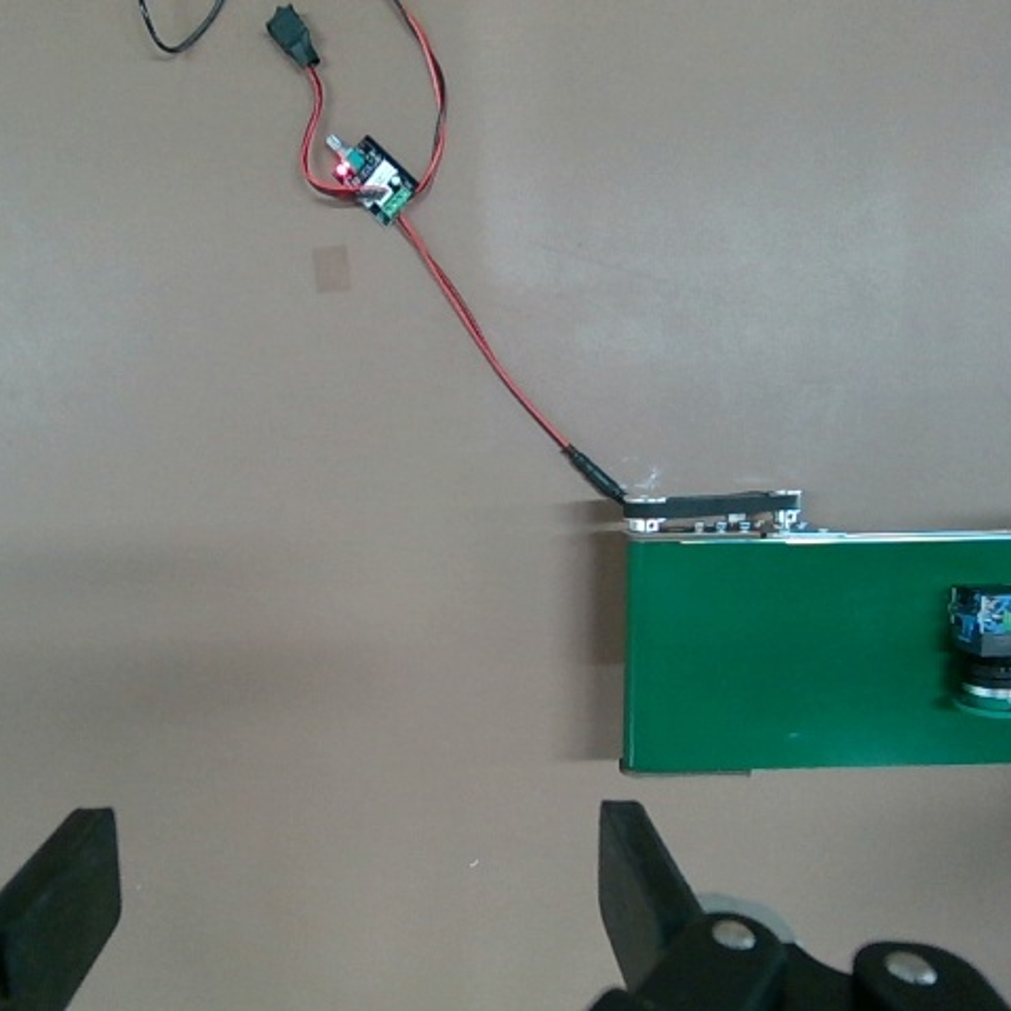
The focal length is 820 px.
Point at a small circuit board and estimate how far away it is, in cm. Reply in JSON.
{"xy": [363, 167], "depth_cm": 52.9}
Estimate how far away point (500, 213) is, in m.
0.540
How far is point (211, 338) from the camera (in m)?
0.552
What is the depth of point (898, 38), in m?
0.523
